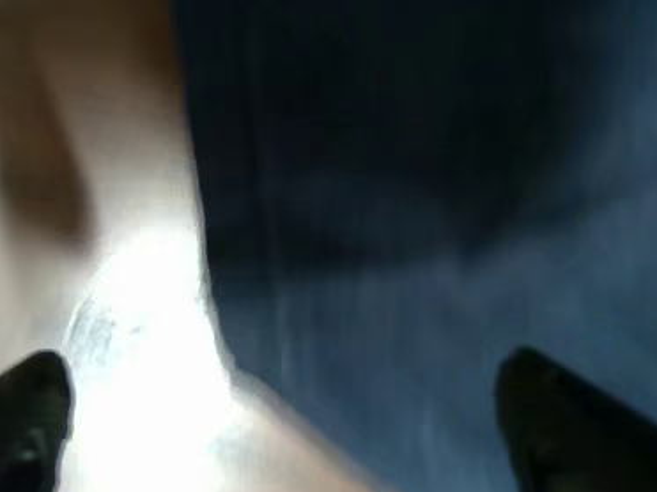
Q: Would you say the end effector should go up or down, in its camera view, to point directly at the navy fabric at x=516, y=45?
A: up
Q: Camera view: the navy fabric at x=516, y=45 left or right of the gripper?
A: right
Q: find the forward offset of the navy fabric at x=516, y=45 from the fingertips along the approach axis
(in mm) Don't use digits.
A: forty-seven millimetres
